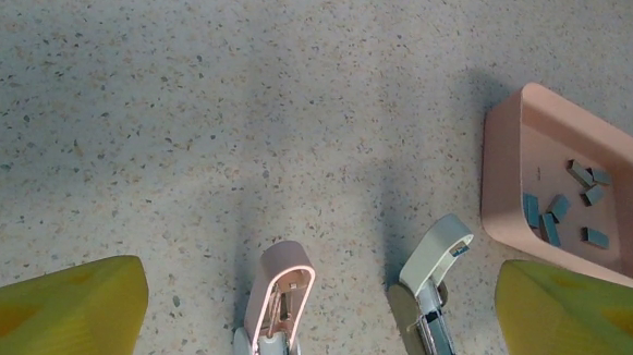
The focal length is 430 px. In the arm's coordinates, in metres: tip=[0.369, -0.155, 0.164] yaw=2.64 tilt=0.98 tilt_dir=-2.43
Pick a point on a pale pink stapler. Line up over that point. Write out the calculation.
Pale pink stapler: at (266, 344)
Where the gripper would land: (185, 297)
Gap right in the image ≈ 0.037 m
Gap up in the image ≈ -0.021 m
Image right, in the arm's axes = (cos(yaw), sin(yaw)) = (cos(2.64), sin(2.64)) = (-0.877, 0.481)
Image up, in the arm's axes = (-sin(yaw), cos(yaw)) = (-0.481, -0.877)
Move = gap right * image right + gap up * image up = 0.037 * (-0.877, 0.481) + (-0.021) * (-0.481, -0.877) = (-0.022, 0.036) m
Target = tip + move = (0.369, -0.155) + (-0.022, 0.036) = (0.347, -0.119) m
Distance to move = sqrt((-0.022)^2 + 0.036^2) = 0.042 m
Lined up before the move (within 0.02 m)? 0.042 >= 0.02, so no
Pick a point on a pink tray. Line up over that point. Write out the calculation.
Pink tray: at (535, 131)
Where the gripper would land: (185, 297)
Gap right in the image ≈ 0.293 m
Gap up in the image ≈ 0.147 m
Image right, in the arm's axes = (cos(yaw), sin(yaw)) = (cos(2.64), sin(2.64)) = (-0.877, 0.481)
Image up, in the arm's axes = (-sin(yaw), cos(yaw)) = (-0.481, -0.877)
Move = gap right * image right + gap up * image up = 0.293 * (-0.877, 0.481) + 0.147 * (-0.481, -0.877) = (-0.328, 0.012) m
Target = tip + move = (0.369, -0.155) + (-0.328, 0.012) = (0.041, -0.143) m
Distance to move = sqrt((-0.328)^2 + 0.012^2) = 0.328 m
Lined up before the move (within 0.02 m)? 0.328 >= 0.02, so no
